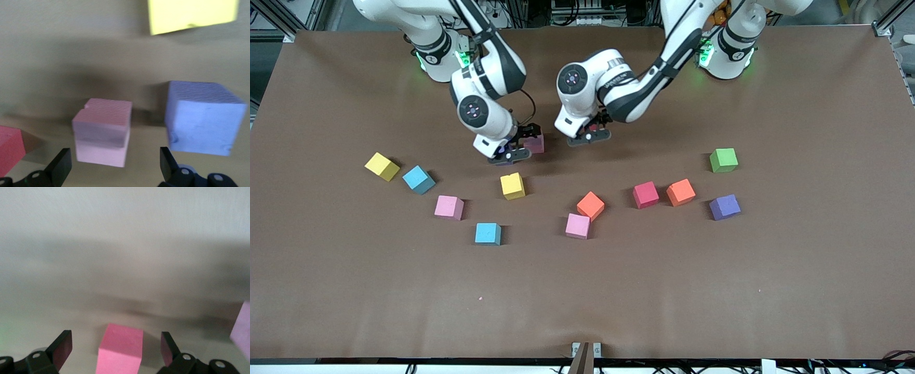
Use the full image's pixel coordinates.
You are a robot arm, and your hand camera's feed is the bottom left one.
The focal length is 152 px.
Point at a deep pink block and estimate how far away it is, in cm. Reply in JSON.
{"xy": [119, 351], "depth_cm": 20.6}
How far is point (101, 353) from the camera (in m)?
0.204
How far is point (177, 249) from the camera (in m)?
0.201
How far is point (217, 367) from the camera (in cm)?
9.3
